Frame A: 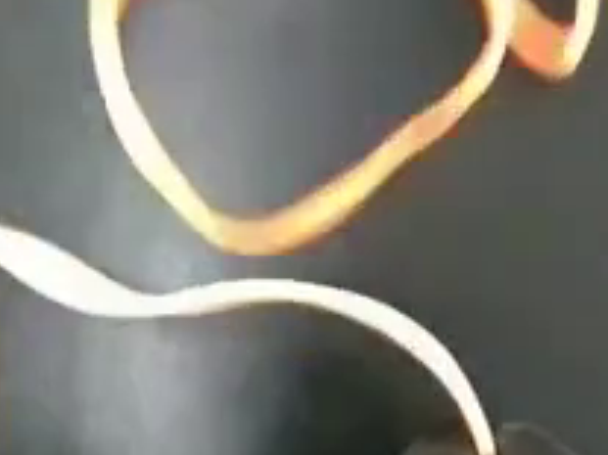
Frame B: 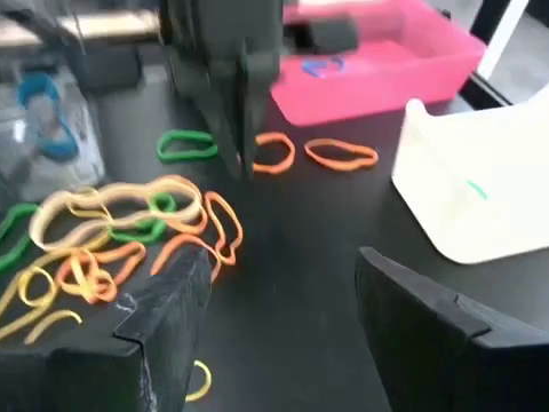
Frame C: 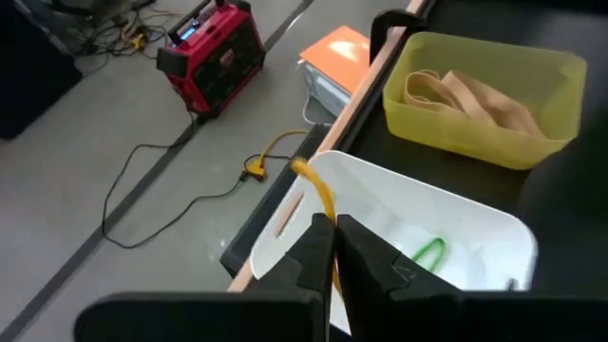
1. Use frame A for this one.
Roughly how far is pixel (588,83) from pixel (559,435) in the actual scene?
5.2 cm.
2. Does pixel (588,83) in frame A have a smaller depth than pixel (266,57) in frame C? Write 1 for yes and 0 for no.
1
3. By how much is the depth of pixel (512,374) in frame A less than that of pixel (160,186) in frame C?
132.7 cm.
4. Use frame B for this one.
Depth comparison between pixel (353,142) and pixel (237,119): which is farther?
Pixel (353,142).
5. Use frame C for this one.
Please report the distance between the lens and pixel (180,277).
121.6 cm.
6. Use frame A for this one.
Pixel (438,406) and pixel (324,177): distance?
3.6 cm.
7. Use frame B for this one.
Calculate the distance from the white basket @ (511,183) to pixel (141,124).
40.8 cm.
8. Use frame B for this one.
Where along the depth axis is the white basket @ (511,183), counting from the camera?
38.7 cm.
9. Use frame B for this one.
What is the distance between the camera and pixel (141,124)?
43.3 cm.
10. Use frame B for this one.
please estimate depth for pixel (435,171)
31.2 cm.
